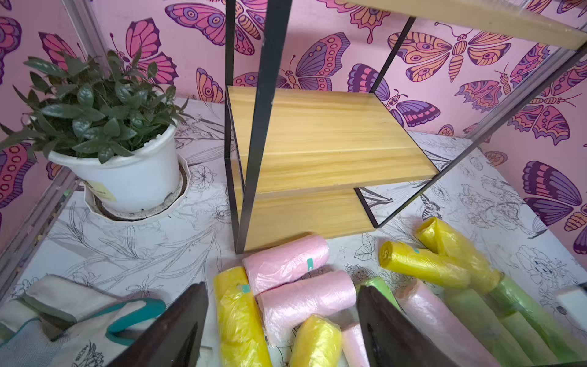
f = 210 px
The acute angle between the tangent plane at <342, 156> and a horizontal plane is 0°.
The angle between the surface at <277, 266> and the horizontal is 14°.
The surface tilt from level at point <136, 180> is 81°.
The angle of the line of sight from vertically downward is 41°.
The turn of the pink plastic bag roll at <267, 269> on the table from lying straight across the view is 24°.
